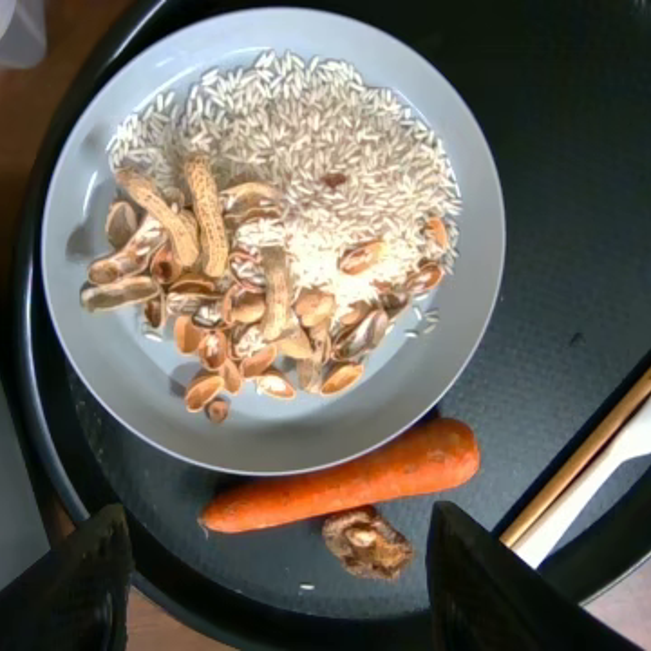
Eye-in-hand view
The white fork located at (646, 433) lands on which side, right or left, if the image is flipped top-to-bottom?
=> right
During a left-to-right gripper sweep in the camera's view, is the white fork located at (646, 433) reached after or before the gripper's present spot?
=> after
